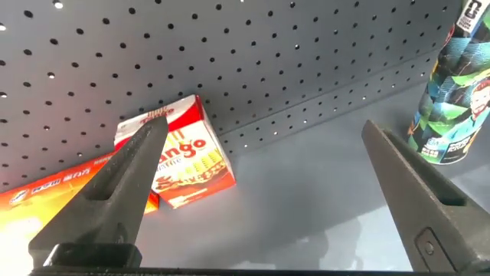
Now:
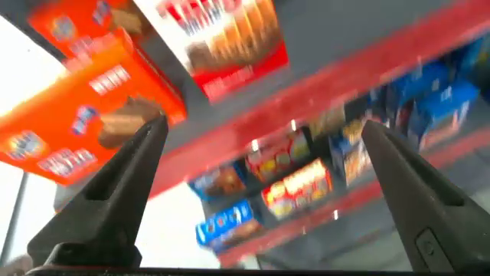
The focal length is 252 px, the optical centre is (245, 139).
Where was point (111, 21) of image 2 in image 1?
hidden
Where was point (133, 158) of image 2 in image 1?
on the gripper
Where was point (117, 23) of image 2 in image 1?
hidden
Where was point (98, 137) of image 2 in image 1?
out of view
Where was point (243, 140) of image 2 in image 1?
out of view
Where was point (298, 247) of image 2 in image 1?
out of view
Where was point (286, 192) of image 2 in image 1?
out of view
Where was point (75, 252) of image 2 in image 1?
on the gripper
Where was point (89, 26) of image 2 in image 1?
hidden
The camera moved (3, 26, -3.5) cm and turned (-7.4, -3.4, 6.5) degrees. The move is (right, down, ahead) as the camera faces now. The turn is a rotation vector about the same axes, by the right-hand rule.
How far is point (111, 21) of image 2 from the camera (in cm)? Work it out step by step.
Same point in image 1: hidden, so can't triangulate
Estimated depth ≈ 38.8 cm
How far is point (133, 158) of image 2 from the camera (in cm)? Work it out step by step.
Same point in image 1: it moves with the camera, so can't triangulate
Estimated depth ≈ 9.4 cm
